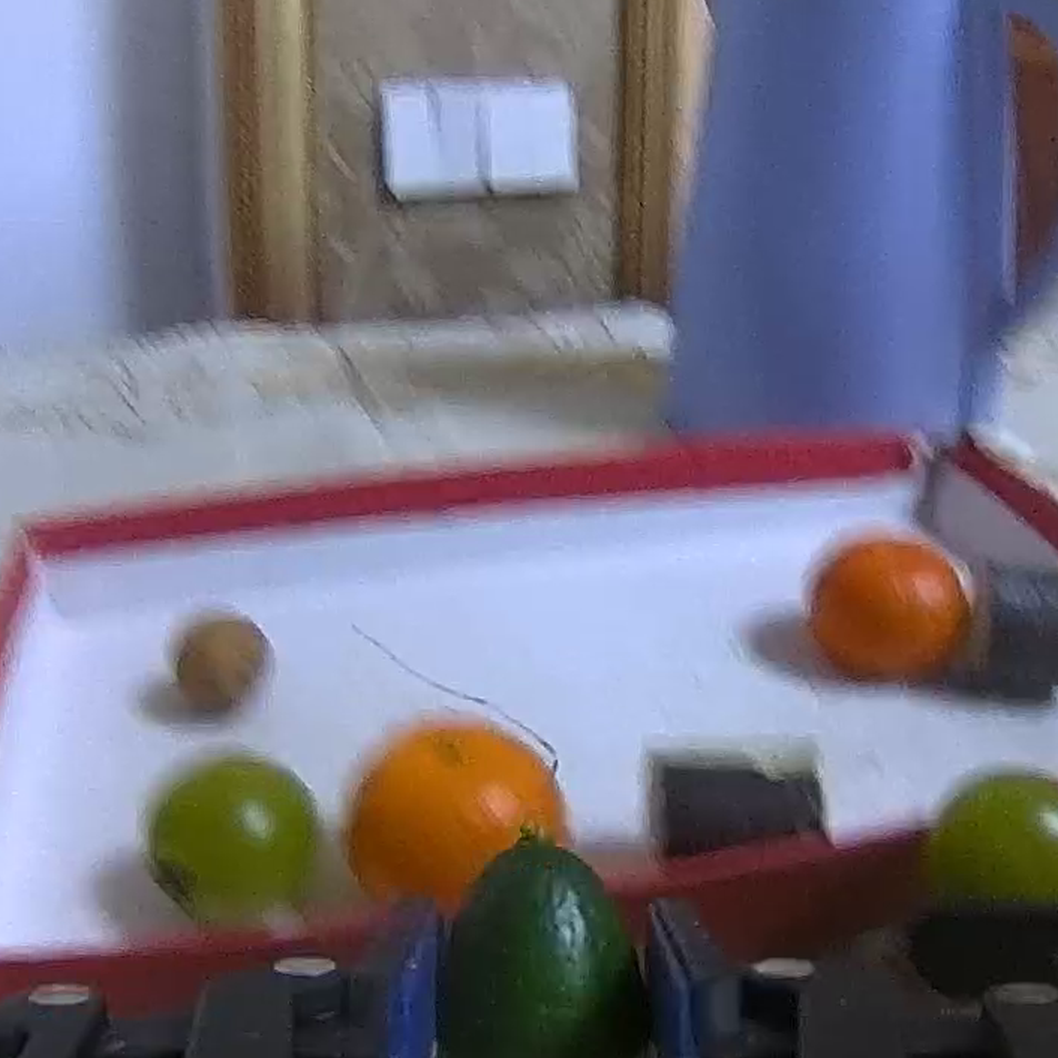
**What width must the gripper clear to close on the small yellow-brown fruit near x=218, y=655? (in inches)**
Approx. 0.9 in

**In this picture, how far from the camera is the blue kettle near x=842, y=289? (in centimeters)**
Approx. 39.6 cm

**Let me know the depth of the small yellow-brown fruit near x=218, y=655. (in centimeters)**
Approx. 26.2 cm

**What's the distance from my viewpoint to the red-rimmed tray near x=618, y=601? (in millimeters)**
Approx. 324 mm

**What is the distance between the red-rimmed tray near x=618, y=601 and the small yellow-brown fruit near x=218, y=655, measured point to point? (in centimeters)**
Approx. 11.8 cm

